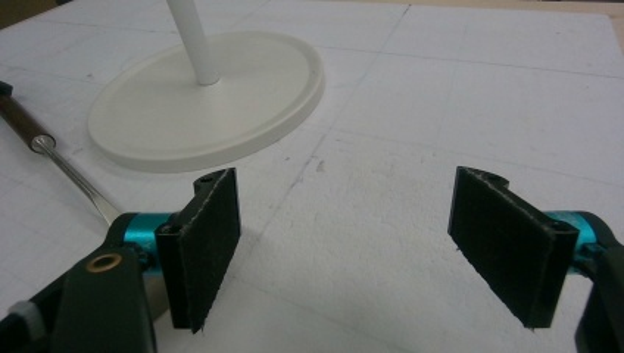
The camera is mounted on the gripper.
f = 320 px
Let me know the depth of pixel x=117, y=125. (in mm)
Pixel x=117, y=125 sits about 253 millimetres away.
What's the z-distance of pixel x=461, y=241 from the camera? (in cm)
The depth is 9.9 centimetres.
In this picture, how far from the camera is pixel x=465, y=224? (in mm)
It's 95 millimetres away.
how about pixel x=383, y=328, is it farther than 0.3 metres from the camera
No.
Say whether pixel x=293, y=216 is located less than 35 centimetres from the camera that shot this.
Yes.
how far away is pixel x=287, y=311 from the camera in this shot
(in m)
Close to 0.147 metres.
